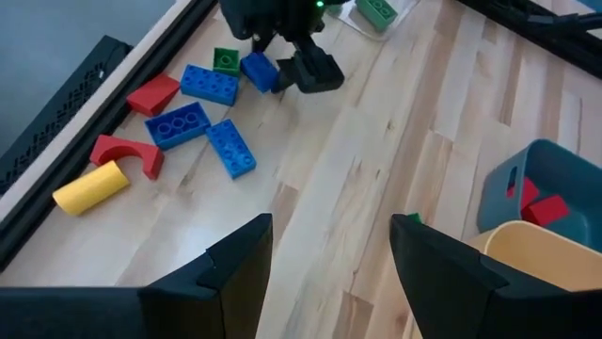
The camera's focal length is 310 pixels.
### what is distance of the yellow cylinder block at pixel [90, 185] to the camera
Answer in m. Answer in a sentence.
The yellow cylinder block at pixel [90, 185] lies at roughly 0.297 m from the camera.

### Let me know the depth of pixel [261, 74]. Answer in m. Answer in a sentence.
The scene depth at pixel [261, 74] is 0.394 m.

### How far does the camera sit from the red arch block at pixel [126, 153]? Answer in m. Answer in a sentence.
In this image, the depth of the red arch block at pixel [126, 153] is roughly 0.333 m.

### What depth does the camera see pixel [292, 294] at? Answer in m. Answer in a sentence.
The estimated depth of pixel [292, 294] from the camera is 0.334 m.

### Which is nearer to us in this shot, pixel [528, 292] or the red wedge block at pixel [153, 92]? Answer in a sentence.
Between pixel [528, 292] and the red wedge block at pixel [153, 92], the lens is nearest to pixel [528, 292].

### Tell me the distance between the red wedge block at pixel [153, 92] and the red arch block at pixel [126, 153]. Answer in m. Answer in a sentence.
The red wedge block at pixel [153, 92] and the red arch block at pixel [126, 153] sit about 0.078 m from each other.

